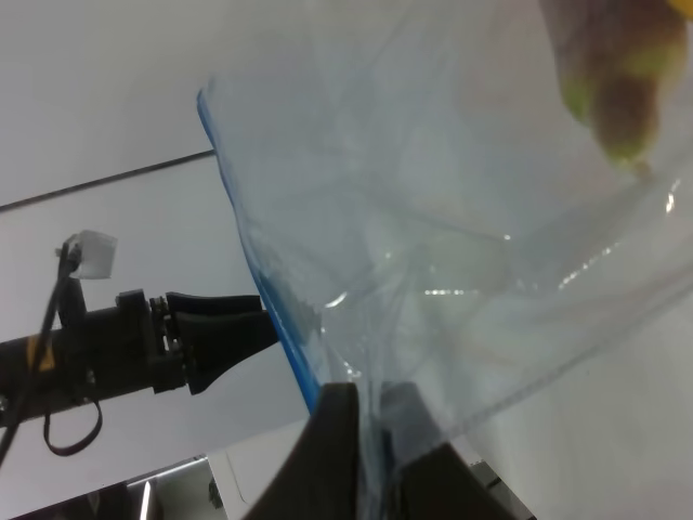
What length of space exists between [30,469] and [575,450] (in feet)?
1.935

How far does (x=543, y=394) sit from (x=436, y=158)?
17.5 centimetres

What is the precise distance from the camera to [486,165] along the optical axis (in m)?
0.384

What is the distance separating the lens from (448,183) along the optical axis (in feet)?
1.322

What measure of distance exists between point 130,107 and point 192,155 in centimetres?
7.7

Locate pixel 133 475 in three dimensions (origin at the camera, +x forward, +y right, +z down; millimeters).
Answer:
(751, -240, 240)

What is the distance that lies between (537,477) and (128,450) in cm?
46.1

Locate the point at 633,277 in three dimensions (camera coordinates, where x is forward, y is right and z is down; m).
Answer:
(0.305, 0.134, 0.006)

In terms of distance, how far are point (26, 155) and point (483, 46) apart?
1.582ft

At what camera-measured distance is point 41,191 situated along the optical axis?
2.225ft

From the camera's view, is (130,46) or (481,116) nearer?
(481,116)

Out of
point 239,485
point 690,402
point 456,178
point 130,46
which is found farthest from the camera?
point 239,485

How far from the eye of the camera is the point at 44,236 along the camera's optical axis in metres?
0.689

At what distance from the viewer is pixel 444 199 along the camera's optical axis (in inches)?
15.79

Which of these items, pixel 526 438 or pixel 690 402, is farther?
pixel 526 438

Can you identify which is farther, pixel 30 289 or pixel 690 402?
pixel 30 289

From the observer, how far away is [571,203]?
0.335 metres

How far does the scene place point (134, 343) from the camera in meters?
0.423

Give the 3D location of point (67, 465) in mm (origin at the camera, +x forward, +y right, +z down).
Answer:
(731, -307, 223)

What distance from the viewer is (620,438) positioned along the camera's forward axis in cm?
36.0

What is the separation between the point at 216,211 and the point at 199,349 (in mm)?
300

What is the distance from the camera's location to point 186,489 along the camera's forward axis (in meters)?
2.348

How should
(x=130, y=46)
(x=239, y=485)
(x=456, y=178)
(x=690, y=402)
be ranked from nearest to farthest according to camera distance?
(x=690, y=402) → (x=456, y=178) → (x=130, y=46) → (x=239, y=485)
